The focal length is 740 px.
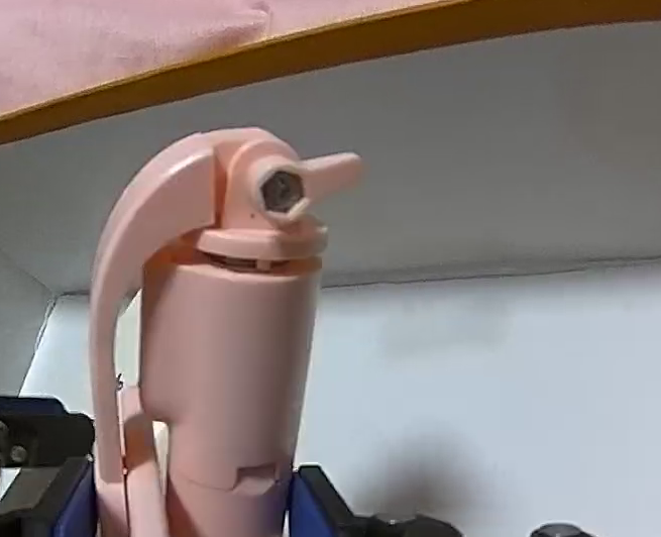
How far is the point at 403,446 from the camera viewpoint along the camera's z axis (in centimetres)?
24.6

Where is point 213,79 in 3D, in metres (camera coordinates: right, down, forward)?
(-0.033, -0.056, 0.216)

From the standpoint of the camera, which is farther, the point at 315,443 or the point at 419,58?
the point at 315,443

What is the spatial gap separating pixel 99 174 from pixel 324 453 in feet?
0.428

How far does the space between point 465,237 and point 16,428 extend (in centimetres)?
15.7

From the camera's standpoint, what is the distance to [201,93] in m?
0.222

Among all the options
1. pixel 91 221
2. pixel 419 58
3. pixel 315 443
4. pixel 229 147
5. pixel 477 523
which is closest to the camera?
pixel 229 147

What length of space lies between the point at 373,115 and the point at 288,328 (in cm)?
11.5

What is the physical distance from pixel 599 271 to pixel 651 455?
67mm

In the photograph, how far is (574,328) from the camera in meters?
0.241

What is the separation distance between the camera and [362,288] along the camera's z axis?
11.28 inches

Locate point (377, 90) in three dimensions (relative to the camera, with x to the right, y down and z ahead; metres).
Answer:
(0.014, -0.050, 0.208)

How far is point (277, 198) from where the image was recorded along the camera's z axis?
0.111 meters

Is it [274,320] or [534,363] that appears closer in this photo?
[274,320]

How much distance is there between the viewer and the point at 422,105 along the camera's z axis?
20.8 cm

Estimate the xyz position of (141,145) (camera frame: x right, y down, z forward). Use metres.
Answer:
(-0.064, -0.043, 0.251)

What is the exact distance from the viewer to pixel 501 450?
0.230 meters

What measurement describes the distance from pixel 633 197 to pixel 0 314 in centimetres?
26.9

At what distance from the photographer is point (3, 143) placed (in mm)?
263

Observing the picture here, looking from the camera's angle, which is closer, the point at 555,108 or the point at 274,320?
the point at 274,320

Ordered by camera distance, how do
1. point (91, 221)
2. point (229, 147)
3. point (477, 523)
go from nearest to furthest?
point (229, 147) → point (477, 523) → point (91, 221)

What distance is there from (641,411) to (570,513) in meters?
0.038

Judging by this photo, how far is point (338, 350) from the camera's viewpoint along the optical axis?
10.90 inches
